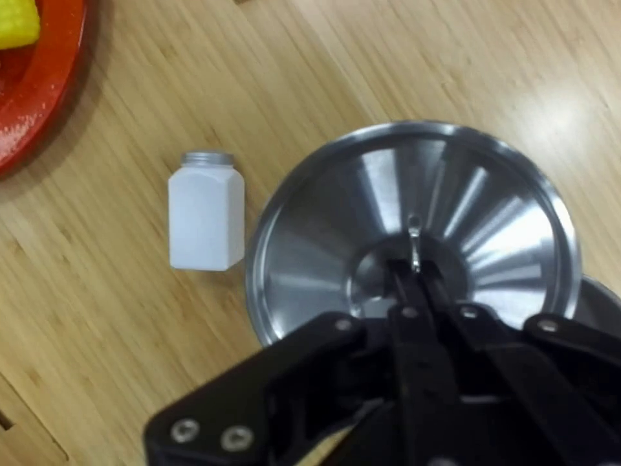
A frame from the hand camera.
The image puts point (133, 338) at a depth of 13.4 inches.
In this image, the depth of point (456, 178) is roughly 6.6 inches.
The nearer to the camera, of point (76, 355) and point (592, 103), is point (592, 103).
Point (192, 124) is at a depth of 12.2 inches.
